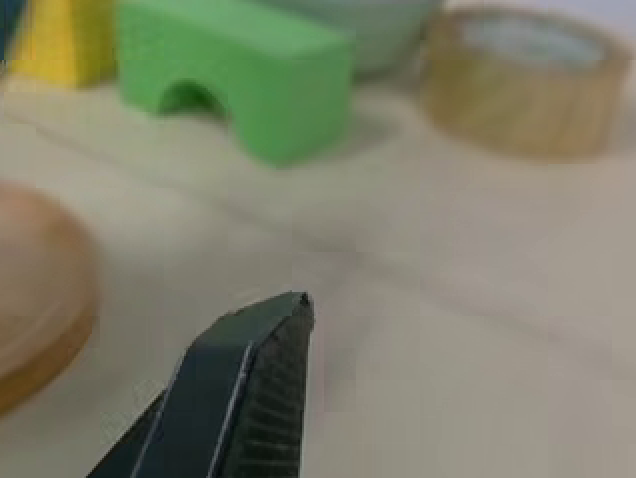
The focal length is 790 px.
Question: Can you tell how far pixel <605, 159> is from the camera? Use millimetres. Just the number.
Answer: 423

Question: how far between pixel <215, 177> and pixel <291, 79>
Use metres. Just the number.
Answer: 0.055

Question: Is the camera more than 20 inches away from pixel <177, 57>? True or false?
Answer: False

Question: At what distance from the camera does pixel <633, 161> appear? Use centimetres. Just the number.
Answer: 42.5

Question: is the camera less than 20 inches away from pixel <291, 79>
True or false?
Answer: True

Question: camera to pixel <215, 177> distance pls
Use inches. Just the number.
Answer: 14.1

